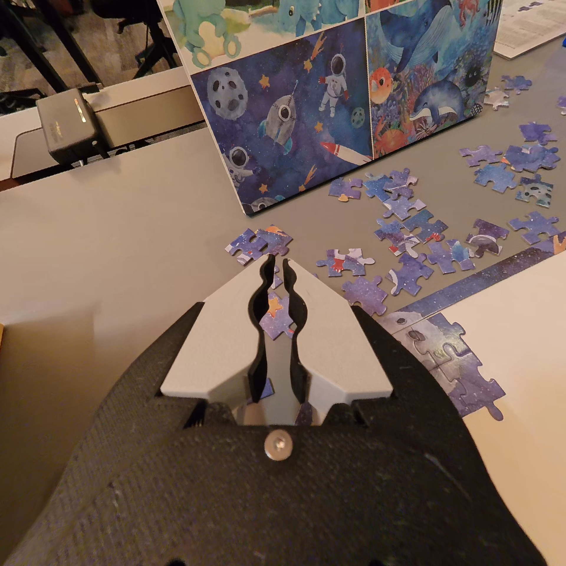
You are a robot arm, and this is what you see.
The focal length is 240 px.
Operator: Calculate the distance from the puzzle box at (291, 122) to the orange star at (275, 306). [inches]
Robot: approx. 6.4 inches
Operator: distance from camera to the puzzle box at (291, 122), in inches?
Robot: approx. 8.3 inches
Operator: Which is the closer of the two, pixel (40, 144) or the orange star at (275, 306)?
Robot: the orange star at (275, 306)
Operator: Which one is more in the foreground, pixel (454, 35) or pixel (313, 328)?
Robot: pixel (313, 328)
